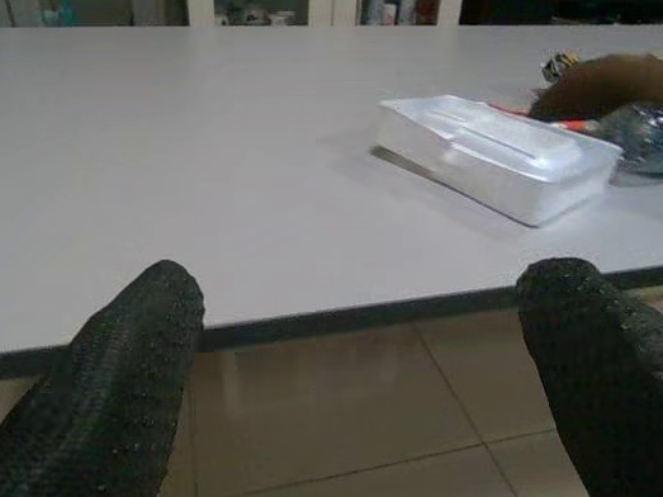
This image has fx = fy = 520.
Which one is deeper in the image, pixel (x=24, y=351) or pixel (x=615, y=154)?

pixel (x=615, y=154)

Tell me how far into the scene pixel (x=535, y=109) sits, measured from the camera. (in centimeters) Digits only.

43.6

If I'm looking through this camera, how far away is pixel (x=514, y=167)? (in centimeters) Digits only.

34.1

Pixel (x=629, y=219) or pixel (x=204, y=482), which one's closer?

pixel (x=629, y=219)

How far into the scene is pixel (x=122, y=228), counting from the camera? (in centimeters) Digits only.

29.9

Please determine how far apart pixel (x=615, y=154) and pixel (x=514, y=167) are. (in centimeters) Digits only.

8.3

